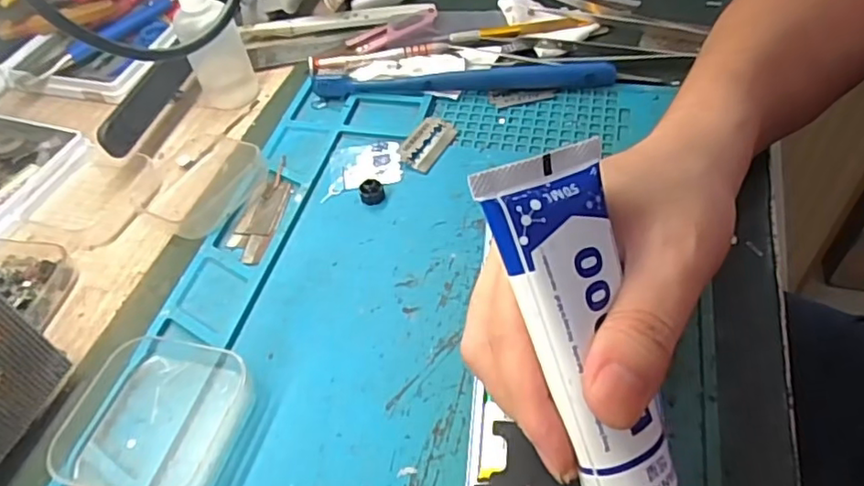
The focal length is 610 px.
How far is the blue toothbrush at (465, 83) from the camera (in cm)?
37.7
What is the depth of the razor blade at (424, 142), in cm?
35.2
